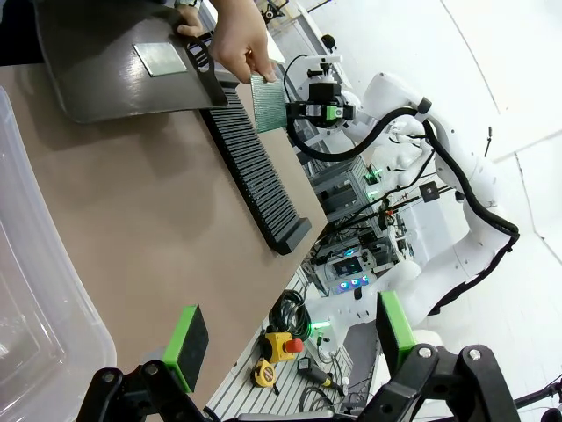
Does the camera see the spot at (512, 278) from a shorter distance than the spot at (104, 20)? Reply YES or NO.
NO

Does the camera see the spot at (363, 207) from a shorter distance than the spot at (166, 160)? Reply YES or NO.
NO

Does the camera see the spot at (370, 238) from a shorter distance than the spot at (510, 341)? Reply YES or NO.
NO

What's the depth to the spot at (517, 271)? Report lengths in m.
2.38 meters

